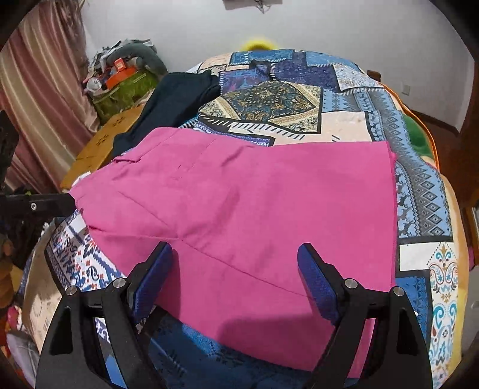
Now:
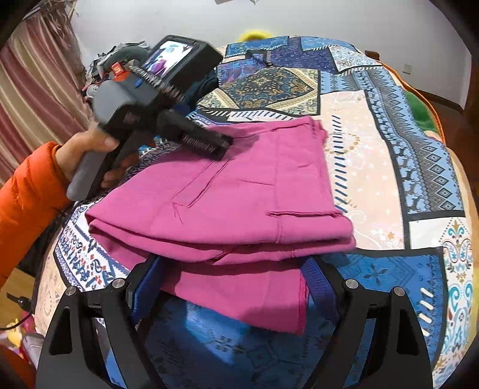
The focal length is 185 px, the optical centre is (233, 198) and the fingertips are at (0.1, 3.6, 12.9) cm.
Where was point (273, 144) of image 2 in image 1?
[274, 161]
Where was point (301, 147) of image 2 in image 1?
[302, 165]
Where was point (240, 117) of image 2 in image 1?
[241, 128]
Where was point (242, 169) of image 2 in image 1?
[241, 185]
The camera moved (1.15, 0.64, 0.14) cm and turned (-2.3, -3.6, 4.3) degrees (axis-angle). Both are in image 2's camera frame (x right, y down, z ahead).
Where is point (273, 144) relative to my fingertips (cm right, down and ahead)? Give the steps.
In image 1: (274, 161)
Lens distortion: too large to triangulate
Estimated depth ≈ 18.7 cm
Right of the camera ≈ 4.2 cm
Down from the camera ≈ -5.7 cm
Offset = (right, down, depth) − fingertips = (4.2, -5.7, 18.7) − (0.1, 3.6, 12.9) = (4.1, -9.3, 5.8) cm
Would the fingertips close on that exact spot? no
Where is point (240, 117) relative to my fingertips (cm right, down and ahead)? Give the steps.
In image 1: (241, 128)
Lens distortion: small
Without the rotation = (241, 128) rotated by (2.3, 3.6, -4.3) degrees = (247, 118)
Shift in x = 247 − 240 = 7 px, too small to triangulate
Estimated depth ≈ 30.2 cm
Right of the camera ≈ 1.2 cm
Down from the camera ≈ -14.3 cm
Offset = (right, down, depth) − fingertips = (1.2, -14.3, 30.2) − (0.1, 3.6, 12.9) = (1.1, -17.9, 17.3) cm
Would the fingertips close on that exact spot? no
